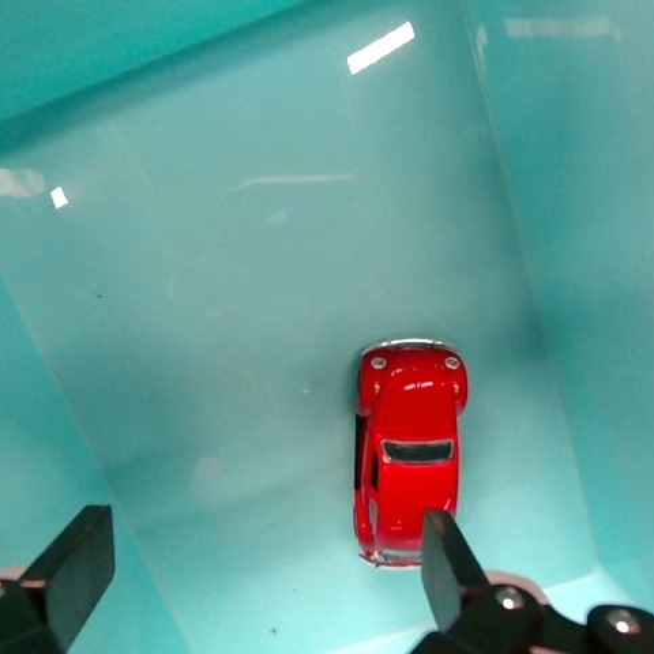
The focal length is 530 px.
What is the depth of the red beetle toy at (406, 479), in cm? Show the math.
Real size ≈ 10.1 cm
Endpoints: (401, 566), (416, 339)
Size in pixels = sqrt((416 - 401)^2 + (566 - 339)^2) = 227 px
Depth = focal length * real size / size in pixels = 530 * 10.1 / 227 = 23.6 cm
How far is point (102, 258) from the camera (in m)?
0.229
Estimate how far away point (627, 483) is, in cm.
21.4
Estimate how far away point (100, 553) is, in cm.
14.0
